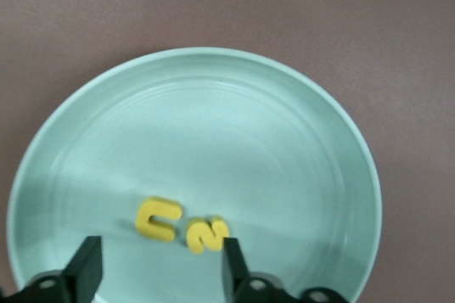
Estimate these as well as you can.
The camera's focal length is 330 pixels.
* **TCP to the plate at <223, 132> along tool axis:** 1.1 inches
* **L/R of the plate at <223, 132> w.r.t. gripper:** Right
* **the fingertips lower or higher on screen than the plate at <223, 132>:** Lower
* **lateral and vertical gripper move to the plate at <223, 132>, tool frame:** Right by 1.3 inches; up by 2.3 inches
